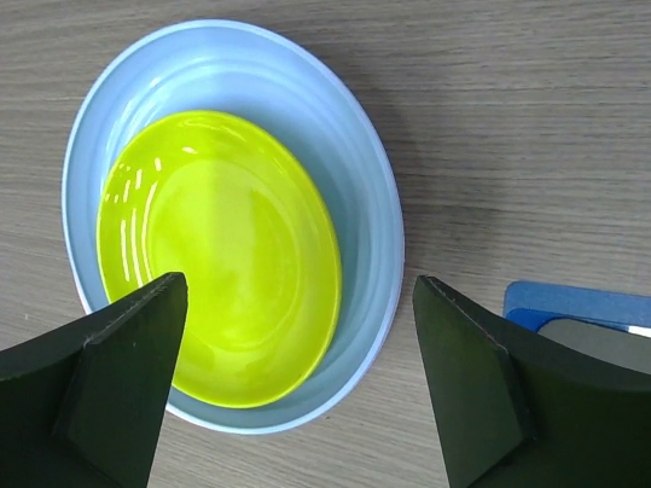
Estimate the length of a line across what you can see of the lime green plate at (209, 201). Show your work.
Real span ≈ 14.4 cm
Edge pixels: (134, 139), (311, 372)
Apparent span = √((311 - 134)² + (372 - 139)²) = 293 px
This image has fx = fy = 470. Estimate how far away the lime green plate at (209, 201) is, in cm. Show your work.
Depth = focal length · real span / apparent span = 470 · 14.4 / 293 = 23.1 cm
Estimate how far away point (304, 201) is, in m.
0.21
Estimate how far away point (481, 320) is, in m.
0.10
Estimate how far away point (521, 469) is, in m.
0.08
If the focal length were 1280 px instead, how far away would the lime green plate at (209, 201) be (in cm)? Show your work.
Depth = focal length · real span / apparent span = 1280 · 14.4 / 293 = 62.9 cm
